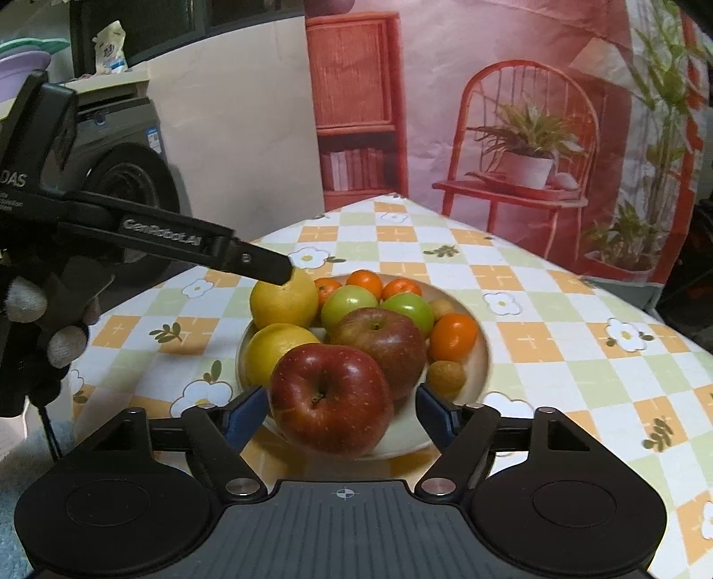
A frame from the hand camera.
camera to the bigger orange near [451, 335] distance pls
Give it in inches.
=> 9.5 inches
camera to the plate near [484, 356] distance pls
Give it in inches.
=> 9.1 inches
camera to the worktop near [557, 339] distance pls
Give it in inches.
=> 10.6 inches
camera to the point at [380, 307] distance pls
Give it in inches.
=> 9.6 inches
camera to the point at [581, 247] distance pls
Give it in inches.
=> 30.7 inches
camera to the point at [235, 107] distance pls
Give it in inches.
=> 36.7 inches
Camera distance of the point at [322, 252]? Give it in inches.
=> 16.6 inches
Length of the straight line joining the plate near [484, 356] and the worktop near [557, 339]? Give it in inches.
=> 4.3 inches
